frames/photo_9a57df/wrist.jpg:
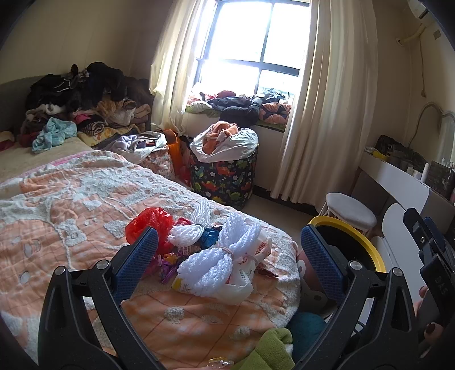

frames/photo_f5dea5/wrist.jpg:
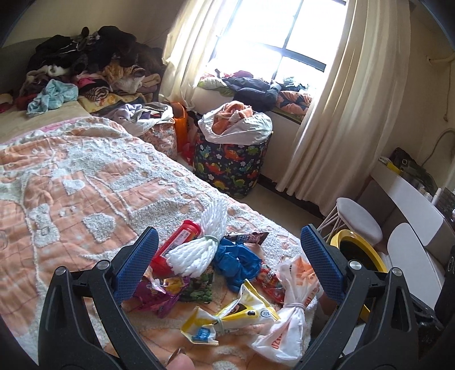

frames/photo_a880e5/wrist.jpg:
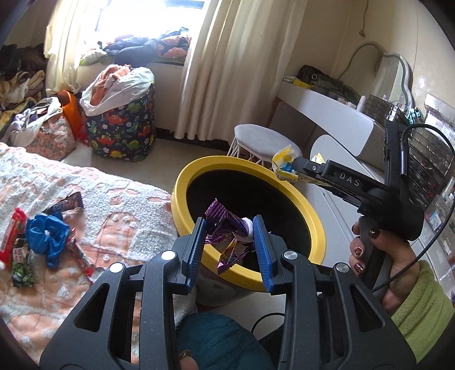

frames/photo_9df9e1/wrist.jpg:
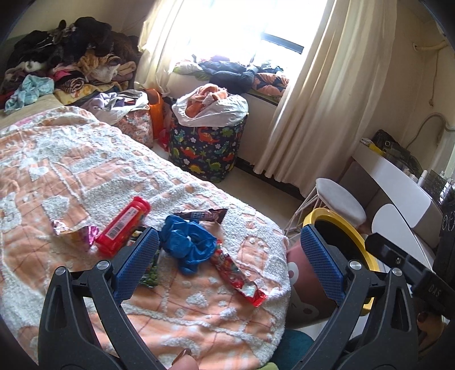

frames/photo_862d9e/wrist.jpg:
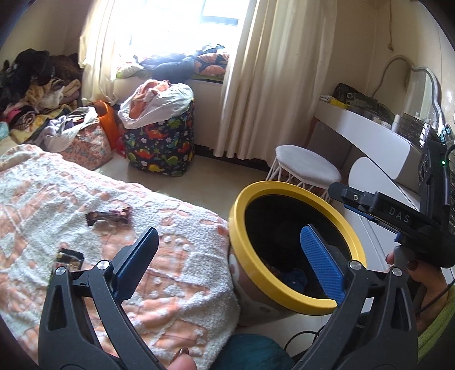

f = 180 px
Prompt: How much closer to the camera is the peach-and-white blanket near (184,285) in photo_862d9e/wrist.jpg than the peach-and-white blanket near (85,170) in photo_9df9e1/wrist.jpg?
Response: 0.05 m

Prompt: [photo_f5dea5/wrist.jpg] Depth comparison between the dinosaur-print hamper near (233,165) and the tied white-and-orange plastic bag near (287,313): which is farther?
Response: the dinosaur-print hamper

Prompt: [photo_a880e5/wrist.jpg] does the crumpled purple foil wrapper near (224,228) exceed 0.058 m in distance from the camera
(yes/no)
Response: yes

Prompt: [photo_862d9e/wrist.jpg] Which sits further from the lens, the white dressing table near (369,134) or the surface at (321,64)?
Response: the surface at (321,64)

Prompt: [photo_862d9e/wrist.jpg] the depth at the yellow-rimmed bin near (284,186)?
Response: 0.35 m

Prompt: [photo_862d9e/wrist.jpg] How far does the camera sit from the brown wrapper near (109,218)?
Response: 0.22 m

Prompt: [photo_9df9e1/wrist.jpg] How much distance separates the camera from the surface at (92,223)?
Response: 0.18 m

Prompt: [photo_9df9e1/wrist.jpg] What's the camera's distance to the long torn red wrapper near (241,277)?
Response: 0.19 m

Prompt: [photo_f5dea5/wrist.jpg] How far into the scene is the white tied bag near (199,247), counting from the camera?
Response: 0.19 m

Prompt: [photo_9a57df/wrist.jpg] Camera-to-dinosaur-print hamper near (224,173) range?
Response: 1.21 m

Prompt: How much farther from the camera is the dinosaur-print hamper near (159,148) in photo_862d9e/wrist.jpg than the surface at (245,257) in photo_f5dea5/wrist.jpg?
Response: 0.77 m

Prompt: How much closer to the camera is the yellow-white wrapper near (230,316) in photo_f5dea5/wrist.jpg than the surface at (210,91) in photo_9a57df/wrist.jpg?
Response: 1.79 m

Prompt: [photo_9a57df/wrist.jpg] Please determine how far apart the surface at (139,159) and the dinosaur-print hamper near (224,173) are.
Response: 0.64 m

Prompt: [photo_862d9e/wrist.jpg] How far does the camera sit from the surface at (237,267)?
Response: 0.24 m

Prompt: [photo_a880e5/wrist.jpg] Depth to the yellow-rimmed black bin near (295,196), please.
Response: 0.35 m

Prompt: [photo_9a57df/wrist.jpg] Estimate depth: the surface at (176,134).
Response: 1.66 m

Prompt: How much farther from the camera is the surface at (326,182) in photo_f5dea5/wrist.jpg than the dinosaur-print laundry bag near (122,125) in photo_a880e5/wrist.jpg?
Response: 0.37 m

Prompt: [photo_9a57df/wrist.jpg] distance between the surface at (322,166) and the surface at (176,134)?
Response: 1.37 m

